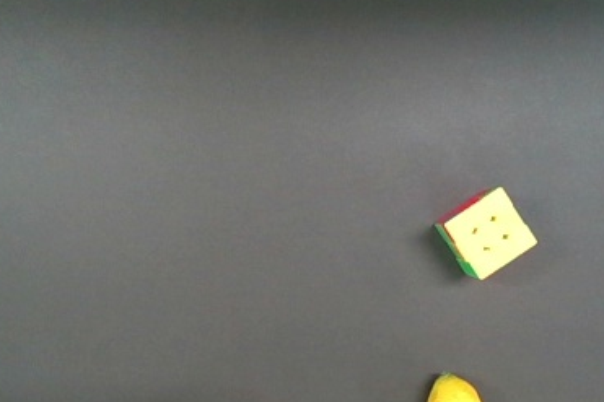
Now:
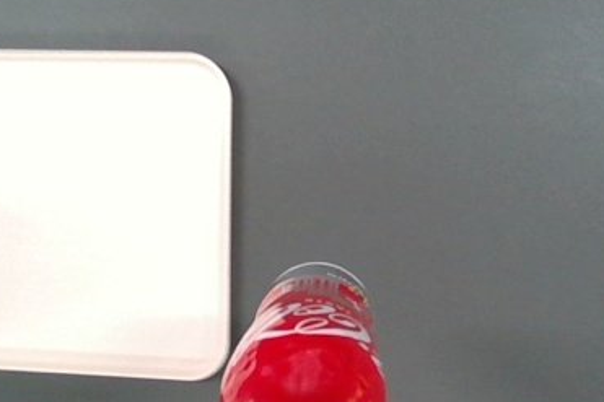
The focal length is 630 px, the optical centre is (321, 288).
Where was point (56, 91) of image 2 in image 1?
out of view
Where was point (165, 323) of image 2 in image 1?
out of view
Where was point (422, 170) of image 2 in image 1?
[113, 293]
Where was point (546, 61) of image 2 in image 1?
[207, 195]
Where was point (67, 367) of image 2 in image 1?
out of view
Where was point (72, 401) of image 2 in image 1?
out of view
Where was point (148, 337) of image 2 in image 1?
out of view
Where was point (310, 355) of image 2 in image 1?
out of view
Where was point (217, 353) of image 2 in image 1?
out of view
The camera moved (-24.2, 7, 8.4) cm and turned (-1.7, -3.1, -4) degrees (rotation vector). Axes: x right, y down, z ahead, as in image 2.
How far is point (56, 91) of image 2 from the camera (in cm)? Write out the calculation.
Match in image 1: out of view, so can't triangulate
Depth ~ 51.4 cm
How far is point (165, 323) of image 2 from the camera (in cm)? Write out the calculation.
Match in image 1: out of view, so can't triangulate
Depth ~ 53.7 cm
